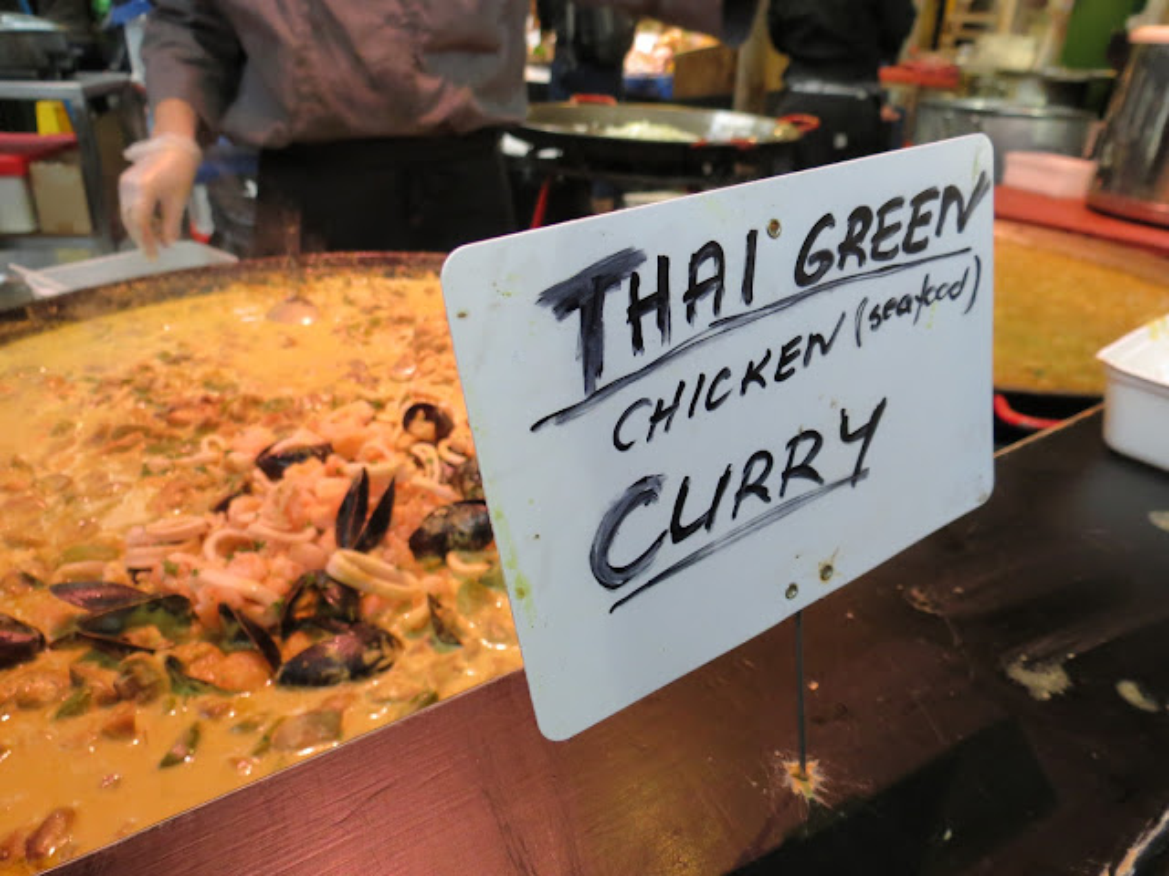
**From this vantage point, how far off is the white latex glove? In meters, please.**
1.45

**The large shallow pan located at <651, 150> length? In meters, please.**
0.59

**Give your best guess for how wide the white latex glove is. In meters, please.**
0.10

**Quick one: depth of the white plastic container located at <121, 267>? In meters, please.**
1.78

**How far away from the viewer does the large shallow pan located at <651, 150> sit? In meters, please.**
1.93

